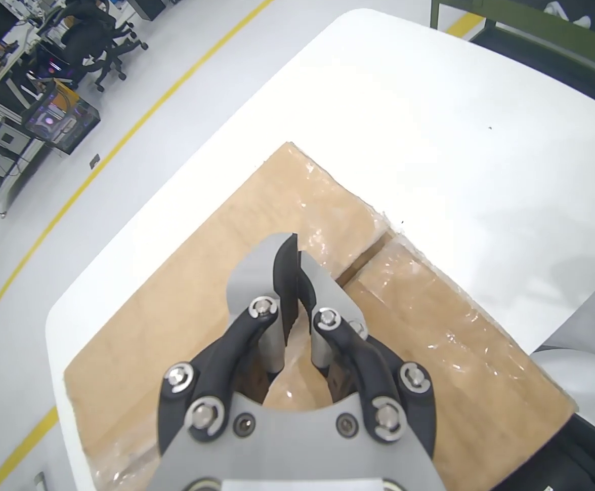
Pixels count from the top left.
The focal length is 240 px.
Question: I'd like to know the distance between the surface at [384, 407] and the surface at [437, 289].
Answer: 0.09 meters

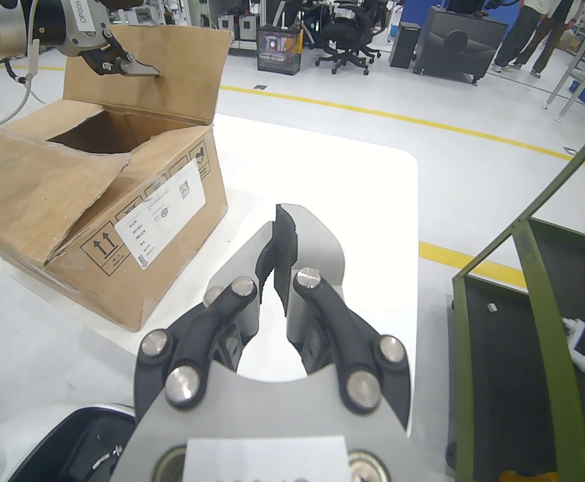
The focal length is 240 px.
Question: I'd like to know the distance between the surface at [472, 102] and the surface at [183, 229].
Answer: 3.47 meters

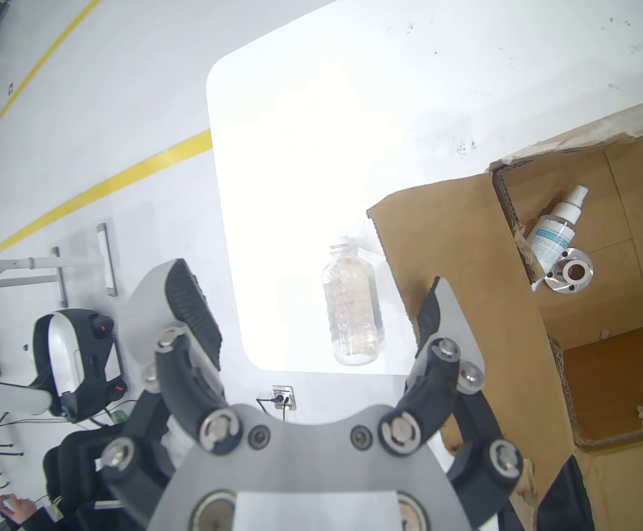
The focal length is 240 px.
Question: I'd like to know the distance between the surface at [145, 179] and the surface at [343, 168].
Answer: 1.40 meters

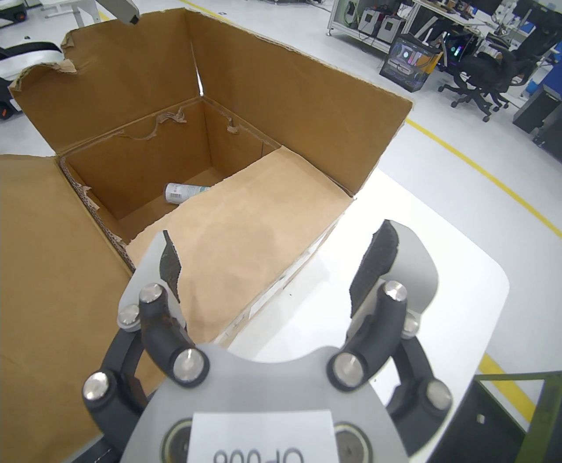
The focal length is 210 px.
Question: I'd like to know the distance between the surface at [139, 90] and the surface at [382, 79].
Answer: 3.04 meters

